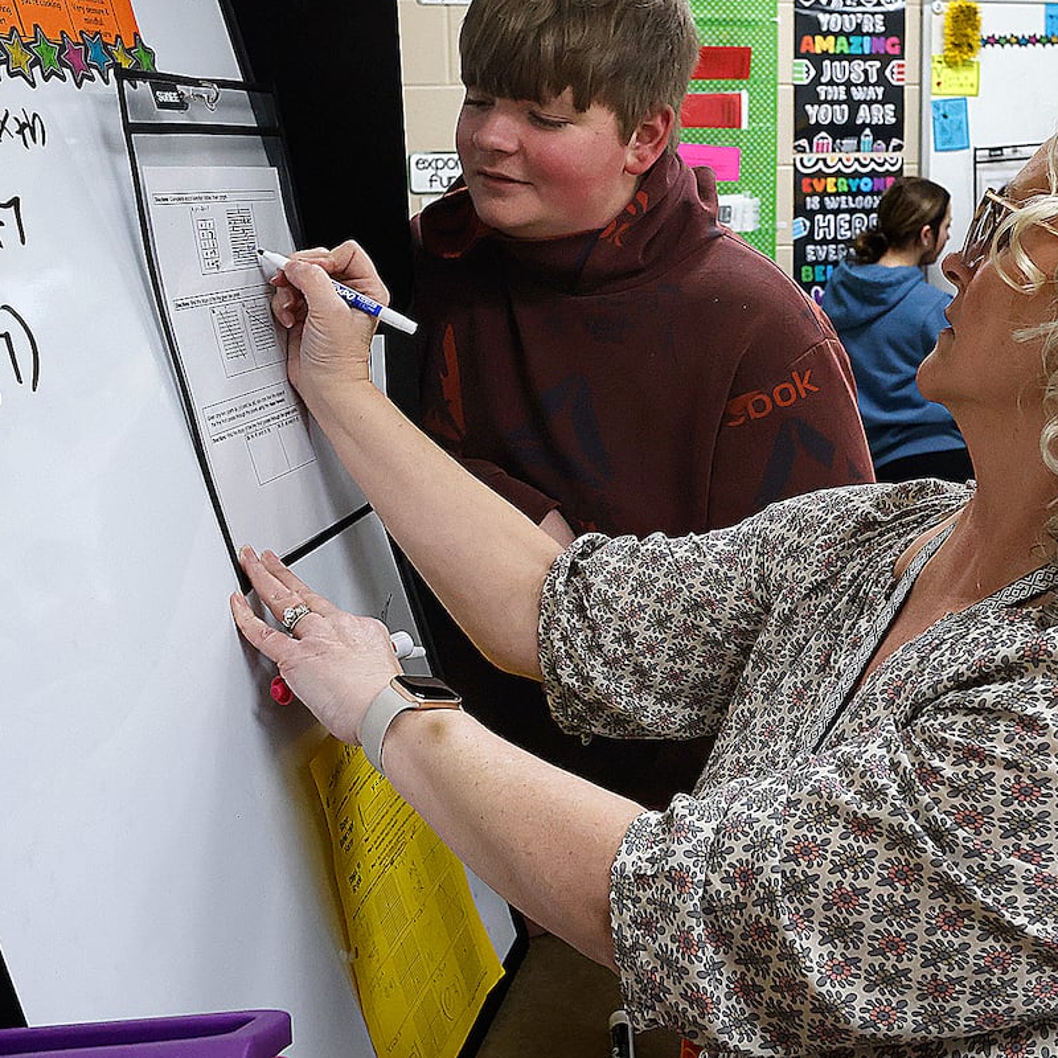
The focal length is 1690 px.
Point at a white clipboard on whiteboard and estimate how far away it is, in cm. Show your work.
Position in the image: (230, 303)
Endpoints: (180, 80), (290, 558)
Apparent size = √((290 − 180)² + (558 − 80)²) = 490 px
Actual size ≈ 36.7 cm
Depth = focal length × actual size / apparent size = 1690 × 36.7 / 490 = 126.6 cm
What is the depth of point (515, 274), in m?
1.537
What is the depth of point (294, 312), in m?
1.328
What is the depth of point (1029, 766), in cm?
97.8
